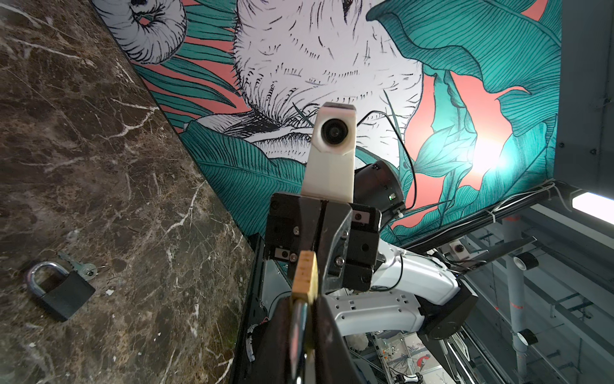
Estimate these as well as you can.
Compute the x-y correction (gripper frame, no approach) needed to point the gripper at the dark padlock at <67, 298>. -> Left: 21.1 cm; down: 8.6 cm.
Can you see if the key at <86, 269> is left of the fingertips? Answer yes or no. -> Yes.
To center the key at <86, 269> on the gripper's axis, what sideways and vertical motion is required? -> Left: 22.3 cm; down: 8.9 cm.
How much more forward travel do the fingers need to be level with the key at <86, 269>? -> Around 10.7 cm.
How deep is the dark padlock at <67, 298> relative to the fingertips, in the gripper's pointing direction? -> Around 7.3 cm.
